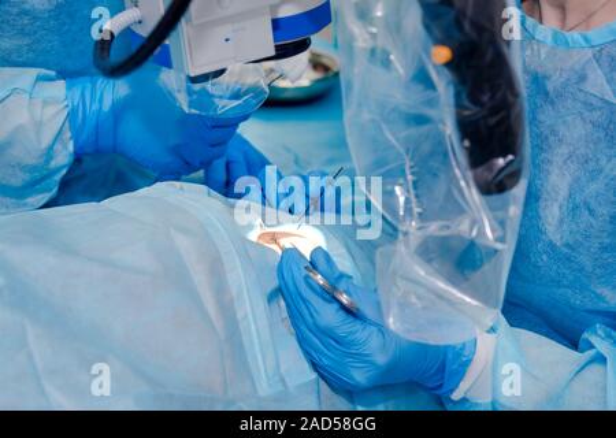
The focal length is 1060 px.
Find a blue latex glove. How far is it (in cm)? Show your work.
Pixel: (155, 119)
Edge pixels: (69, 112), (245, 119)
Span in pixels = sqrt((245 - 69)**2 + (119 - 112)**2) = 176 px
True span ~ 18.0 cm
Depth = focal length * true span / span in pixels = 1060 * 18.0 / 176 = 108.4 cm
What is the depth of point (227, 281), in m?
0.897
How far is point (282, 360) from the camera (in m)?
0.892
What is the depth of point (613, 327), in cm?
97.4
